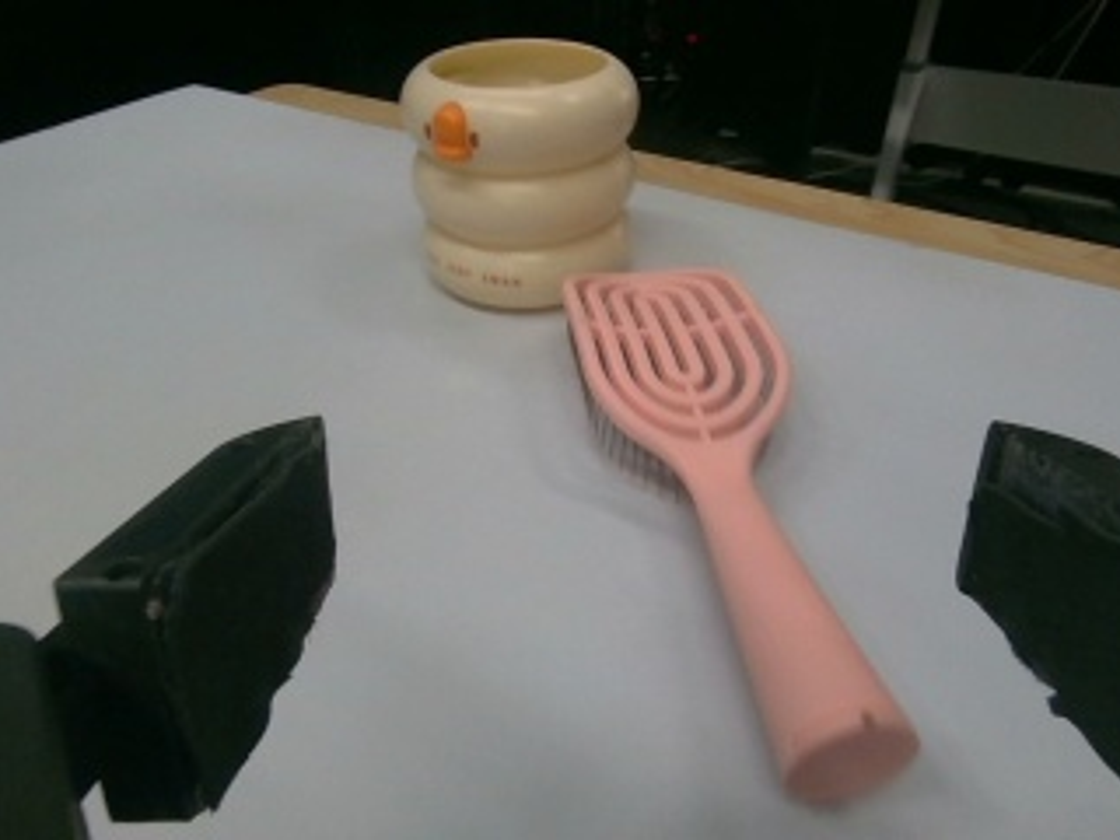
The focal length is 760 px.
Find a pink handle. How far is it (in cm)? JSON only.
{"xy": [841, 733], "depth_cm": 15.9}
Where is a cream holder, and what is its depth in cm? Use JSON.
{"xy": [523, 103], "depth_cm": 29.5}
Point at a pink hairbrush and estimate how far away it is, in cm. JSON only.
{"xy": [680, 358], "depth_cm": 27.3}
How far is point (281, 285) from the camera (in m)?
0.379
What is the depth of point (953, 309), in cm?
35.2
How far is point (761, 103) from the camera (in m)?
1.790
